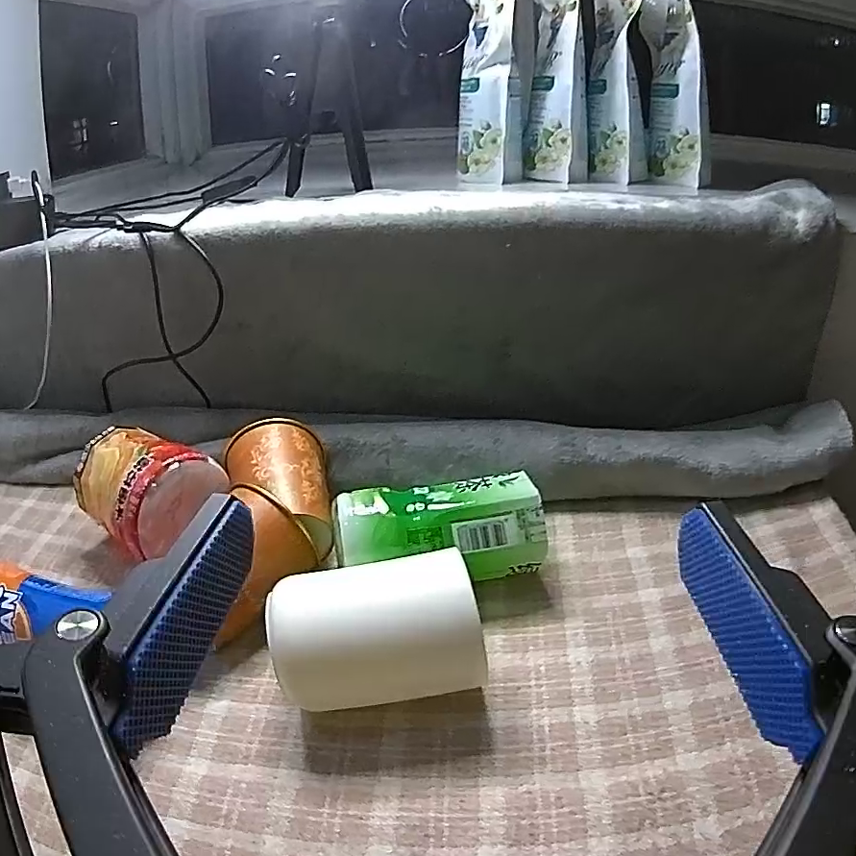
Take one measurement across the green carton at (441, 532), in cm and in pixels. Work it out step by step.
Physical size ≈ 11.7 cm
Edges: (333, 545), (546, 521)
Size in the image = √((546 - 333)² + (545 - 521)²) = 214 px
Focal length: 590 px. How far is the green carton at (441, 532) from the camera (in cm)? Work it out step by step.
Distance = focal length · physical size / size in the image = 590 · 11.7 / 214 = 32.3 cm
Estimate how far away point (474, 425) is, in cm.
40.9
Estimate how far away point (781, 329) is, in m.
0.40
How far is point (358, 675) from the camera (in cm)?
23.3
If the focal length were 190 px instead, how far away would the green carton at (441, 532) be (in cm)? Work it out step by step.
Distance = focal length · physical size / size in the image = 190 · 11.7 / 214 = 10.4 cm
